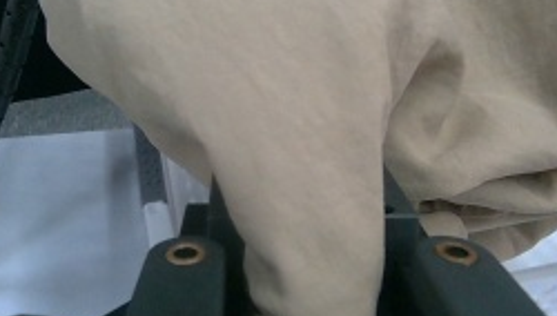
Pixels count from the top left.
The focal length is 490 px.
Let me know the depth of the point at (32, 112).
1210 millimeters

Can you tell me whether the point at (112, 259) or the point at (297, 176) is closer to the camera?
the point at (297, 176)

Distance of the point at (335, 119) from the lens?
73 millimeters

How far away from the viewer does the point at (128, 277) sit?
257 millimeters

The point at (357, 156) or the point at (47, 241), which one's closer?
the point at (357, 156)

